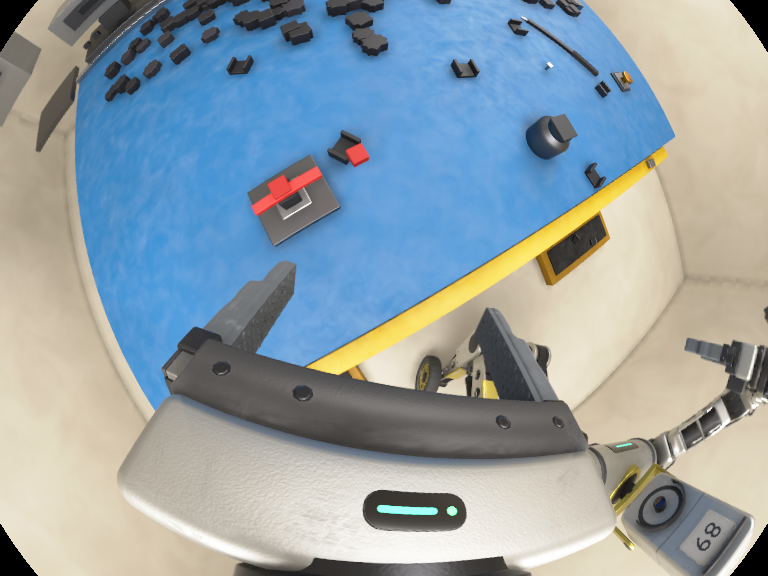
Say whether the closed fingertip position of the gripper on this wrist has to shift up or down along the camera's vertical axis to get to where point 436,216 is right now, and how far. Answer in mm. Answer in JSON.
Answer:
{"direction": "up", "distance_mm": 140}

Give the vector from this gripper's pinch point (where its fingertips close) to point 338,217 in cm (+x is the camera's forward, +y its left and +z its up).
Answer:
(32.1, 8.6, 13.4)

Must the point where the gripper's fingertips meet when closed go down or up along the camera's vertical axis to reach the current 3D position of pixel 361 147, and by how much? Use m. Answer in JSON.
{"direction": "up", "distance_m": 0.224}

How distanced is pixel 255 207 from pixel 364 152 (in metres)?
0.19

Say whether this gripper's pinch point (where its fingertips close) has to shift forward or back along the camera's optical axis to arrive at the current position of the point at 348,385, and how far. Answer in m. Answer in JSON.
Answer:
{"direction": "back", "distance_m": 0.091}

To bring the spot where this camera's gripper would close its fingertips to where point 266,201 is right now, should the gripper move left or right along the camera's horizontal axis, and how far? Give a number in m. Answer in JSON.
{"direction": "left", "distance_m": 0.185}

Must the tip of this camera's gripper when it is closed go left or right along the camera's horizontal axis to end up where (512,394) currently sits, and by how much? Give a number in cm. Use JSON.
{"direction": "right", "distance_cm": 5.2}

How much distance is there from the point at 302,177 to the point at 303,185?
0.043 feet

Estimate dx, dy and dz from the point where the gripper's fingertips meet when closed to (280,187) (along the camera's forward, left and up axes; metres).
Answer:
(0.221, 0.161, 0.160)

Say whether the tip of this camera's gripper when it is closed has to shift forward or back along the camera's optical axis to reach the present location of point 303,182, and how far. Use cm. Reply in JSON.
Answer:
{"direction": "forward", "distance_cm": 22.7}

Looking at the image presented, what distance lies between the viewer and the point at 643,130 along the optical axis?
20.44 inches

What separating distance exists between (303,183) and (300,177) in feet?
0.04

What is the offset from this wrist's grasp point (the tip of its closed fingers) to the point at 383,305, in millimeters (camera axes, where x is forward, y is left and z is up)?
(340, 5, -25)

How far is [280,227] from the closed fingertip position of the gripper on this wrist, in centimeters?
37.2

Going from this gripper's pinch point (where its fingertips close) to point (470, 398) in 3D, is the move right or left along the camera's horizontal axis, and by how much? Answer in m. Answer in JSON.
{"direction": "right", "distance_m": 0.019}

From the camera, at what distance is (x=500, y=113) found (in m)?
0.48

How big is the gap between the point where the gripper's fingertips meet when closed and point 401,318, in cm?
41.0

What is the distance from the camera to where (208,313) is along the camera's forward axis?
466 mm

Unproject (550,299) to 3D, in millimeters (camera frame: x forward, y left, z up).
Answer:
(1311, -924, -64)

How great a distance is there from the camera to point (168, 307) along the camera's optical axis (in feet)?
1.50
